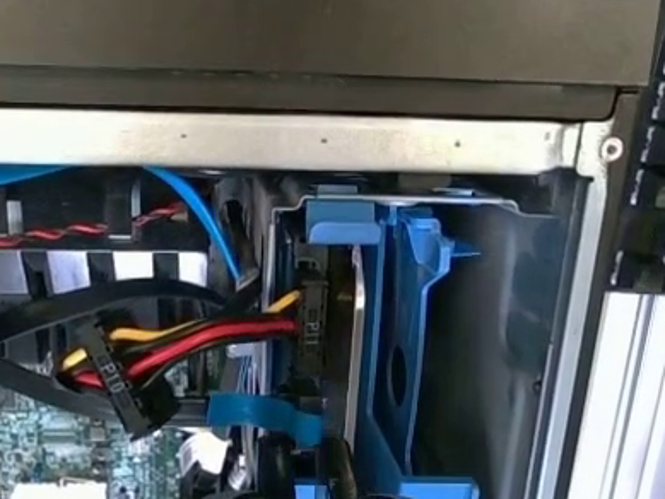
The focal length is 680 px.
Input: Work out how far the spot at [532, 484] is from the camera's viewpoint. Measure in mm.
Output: 174 millimetres.
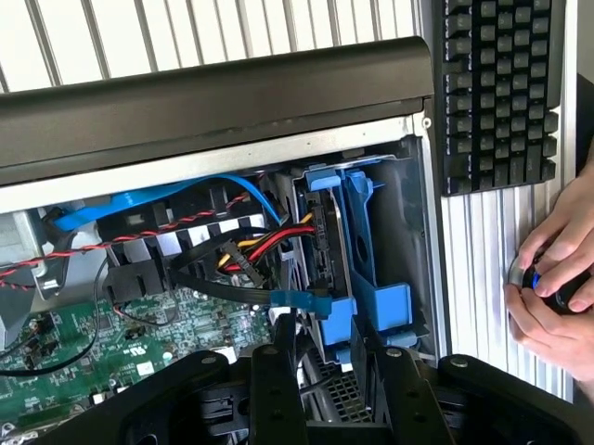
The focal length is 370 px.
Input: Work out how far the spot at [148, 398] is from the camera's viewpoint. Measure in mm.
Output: 83 millimetres.
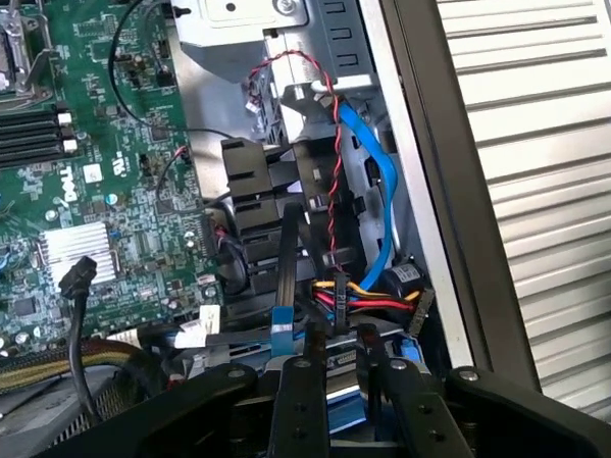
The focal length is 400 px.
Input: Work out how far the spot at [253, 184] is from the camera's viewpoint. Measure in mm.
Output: 256 millimetres.
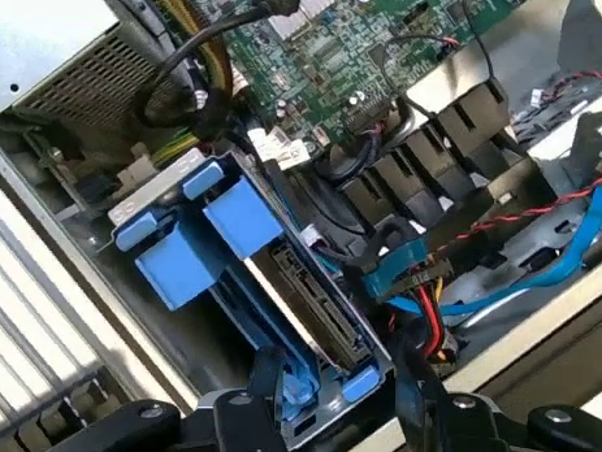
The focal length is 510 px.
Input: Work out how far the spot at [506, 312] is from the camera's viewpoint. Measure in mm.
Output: 230 millimetres.
